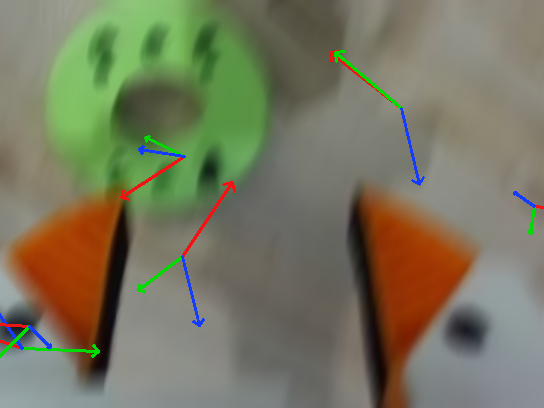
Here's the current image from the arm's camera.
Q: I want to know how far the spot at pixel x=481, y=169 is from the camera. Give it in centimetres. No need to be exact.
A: The spot at pixel x=481, y=169 sits about 27 centimetres away.
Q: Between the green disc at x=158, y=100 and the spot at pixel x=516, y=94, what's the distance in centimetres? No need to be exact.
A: Approximately 16 centimetres.
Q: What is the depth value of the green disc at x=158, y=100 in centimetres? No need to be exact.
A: Its depth is about 23 centimetres.
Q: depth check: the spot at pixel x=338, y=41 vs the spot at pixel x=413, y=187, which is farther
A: The spot at pixel x=413, y=187 is the farther one.
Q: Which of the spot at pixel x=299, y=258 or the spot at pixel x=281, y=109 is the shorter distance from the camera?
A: It looks like the spot at pixel x=281, y=109 is nearer.
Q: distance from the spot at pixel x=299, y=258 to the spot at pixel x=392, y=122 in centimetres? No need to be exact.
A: ~8 centimetres
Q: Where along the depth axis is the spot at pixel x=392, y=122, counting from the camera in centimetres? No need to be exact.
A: The camera is 25 centimetres from the spot at pixel x=392, y=122.
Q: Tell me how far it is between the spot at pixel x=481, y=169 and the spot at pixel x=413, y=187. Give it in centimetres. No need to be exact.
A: roughly 3 centimetres
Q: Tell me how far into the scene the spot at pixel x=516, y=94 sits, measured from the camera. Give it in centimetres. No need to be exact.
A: It's 26 centimetres away.
